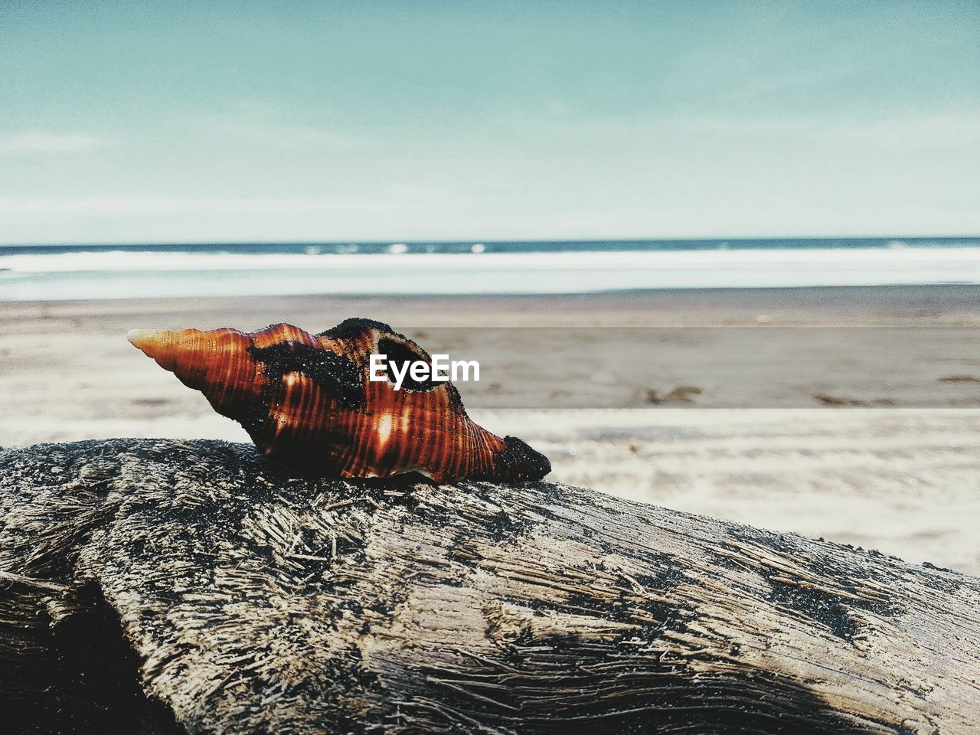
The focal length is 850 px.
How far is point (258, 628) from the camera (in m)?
0.150
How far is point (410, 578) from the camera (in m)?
0.164
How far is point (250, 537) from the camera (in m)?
0.169
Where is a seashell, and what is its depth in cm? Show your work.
Position in the image: (338, 401)
Edge pixels: (126, 336), (550, 468)
Apparent size = sqrt((550 - 126)^2 + (468 - 336)^2) = 444 px
Actual size: about 9.7 cm
Depth = focal length * actual size / apparent size = 850 * 9.7 / 444 = 18.6 cm
